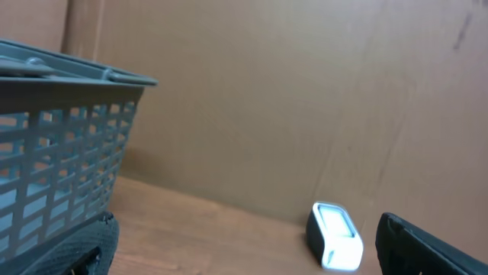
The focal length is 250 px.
how far forward must the claw go to be level with the grey plastic basket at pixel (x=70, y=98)
Answer in a sentence.
It's 147 millimeters.
For the gripper to line up with the grey plastic basket, what vertical move in the gripper's own frame is needed? Tell me briefly.
Around 6 millimeters up, I think.
How far to the side of the end effector does the grey plastic basket lie? Tell me briefly.
Probably 159 millimeters to the left.
